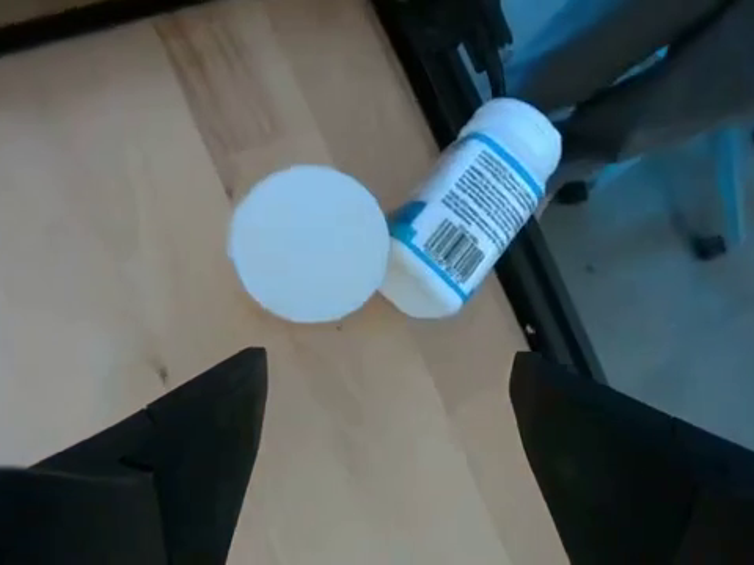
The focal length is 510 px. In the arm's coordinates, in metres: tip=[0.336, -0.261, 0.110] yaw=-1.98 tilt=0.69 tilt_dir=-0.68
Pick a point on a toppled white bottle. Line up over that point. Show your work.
Toppled white bottle: at (470, 207)
Going straight down, the gripper lands at: (313, 410)
Gap right in the picture ≈ 0.048 m
Gap up in the picture ≈ 0.069 m
Picture right, in the arm's axes = (cos(yaw), sin(yaw)) = (cos(-1.98), sin(-1.98)) = (-0.398, -0.917)
Picture up, in the arm's axes = (-sin(yaw), cos(yaw)) = (0.917, -0.398)
Move = gap right × picture right + gap up × picture up = 0.048 × (-0.398, -0.917) + 0.069 × (0.917, -0.398) = (0.044, -0.071) m
New position = tip + move = (0.336, -0.261) + (0.044, -0.071) = (0.380, -0.332) m
Length of the move = √(0.044² + (-0.071)²) = 0.084 m
Lined up to begin with (within 0.02 m)? 0.084 ≥ 0.02, so no
